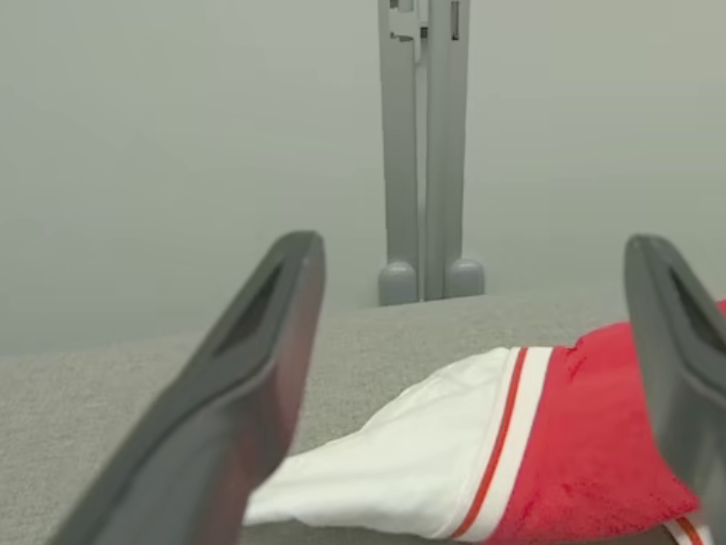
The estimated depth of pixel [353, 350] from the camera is 413 mm.
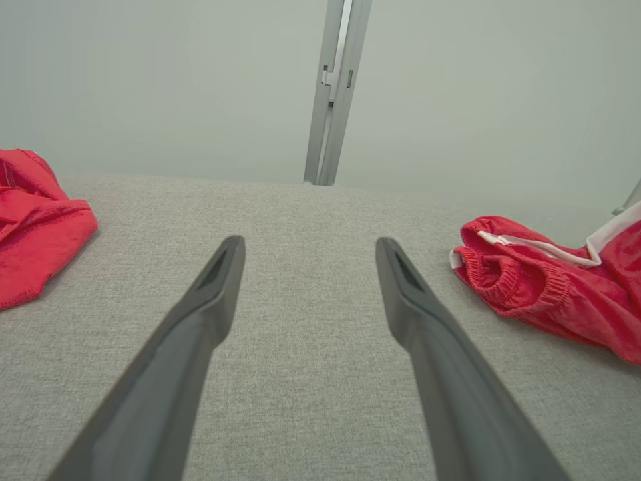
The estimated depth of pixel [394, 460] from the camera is 188 mm.
